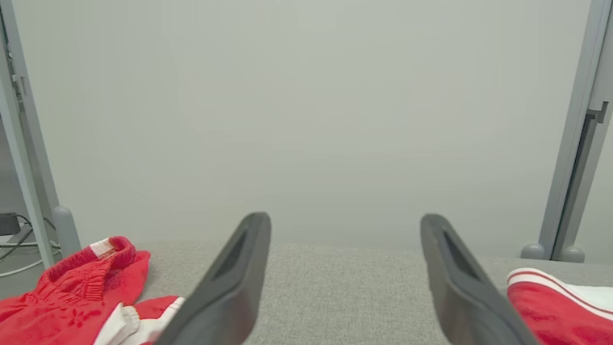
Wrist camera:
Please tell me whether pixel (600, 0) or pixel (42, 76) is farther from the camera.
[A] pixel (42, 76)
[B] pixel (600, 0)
A

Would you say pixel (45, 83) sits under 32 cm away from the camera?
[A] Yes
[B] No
B

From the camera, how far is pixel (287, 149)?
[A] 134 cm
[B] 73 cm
B

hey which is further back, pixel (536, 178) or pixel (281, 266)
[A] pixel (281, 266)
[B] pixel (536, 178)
B

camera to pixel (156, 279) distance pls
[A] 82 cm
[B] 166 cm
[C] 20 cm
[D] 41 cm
D

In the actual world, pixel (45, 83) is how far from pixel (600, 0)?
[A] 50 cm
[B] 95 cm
B

